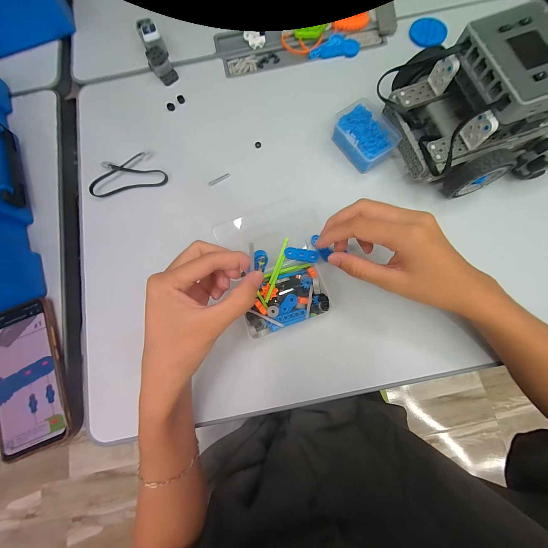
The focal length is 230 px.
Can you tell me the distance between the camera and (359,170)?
0.303 metres

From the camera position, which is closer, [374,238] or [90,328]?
[374,238]

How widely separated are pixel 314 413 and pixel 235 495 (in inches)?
5.82

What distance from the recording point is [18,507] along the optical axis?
76.5cm

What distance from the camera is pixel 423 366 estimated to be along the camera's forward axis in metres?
0.256

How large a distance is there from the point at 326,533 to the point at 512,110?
427 millimetres

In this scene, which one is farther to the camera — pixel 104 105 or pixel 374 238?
pixel 104 105

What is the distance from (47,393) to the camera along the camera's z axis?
0.252 m

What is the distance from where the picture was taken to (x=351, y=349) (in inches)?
10.50

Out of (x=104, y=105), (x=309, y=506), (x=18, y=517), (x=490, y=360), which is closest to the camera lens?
(x=490, y=360)

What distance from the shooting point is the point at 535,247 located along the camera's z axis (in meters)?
0.391

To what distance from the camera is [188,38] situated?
37.6 cm

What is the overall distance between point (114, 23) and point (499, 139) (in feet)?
2.119

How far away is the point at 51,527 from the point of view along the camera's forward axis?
0.734m

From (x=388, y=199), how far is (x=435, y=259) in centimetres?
13.2

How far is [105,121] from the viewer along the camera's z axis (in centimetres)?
33.1

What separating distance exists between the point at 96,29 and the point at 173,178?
0.363m

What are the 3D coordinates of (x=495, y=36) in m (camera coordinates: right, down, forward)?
(0.202, -0.216, 0.214)

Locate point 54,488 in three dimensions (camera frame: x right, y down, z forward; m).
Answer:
(-0.731, 0.716, 0.782)

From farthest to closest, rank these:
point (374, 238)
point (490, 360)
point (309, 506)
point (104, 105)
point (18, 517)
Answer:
point (18, 517) → point (104, 105) → point (309, 506) → point (490, 360) → point (374, 238)

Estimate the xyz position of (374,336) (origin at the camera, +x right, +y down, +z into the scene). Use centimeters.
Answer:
(11.4, 7.1, 26.6)

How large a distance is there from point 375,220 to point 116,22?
0.612 meters

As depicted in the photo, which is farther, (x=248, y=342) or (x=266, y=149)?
(x=266, y=149)
